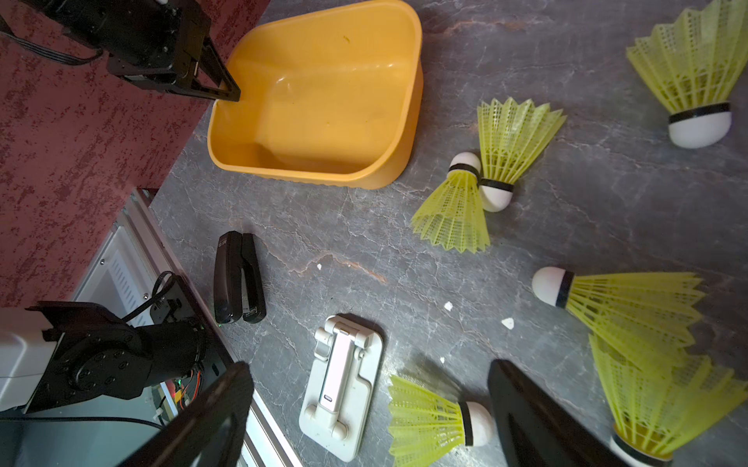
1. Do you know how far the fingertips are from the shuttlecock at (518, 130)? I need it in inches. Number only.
8.1
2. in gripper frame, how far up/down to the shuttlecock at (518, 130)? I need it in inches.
2.4 up
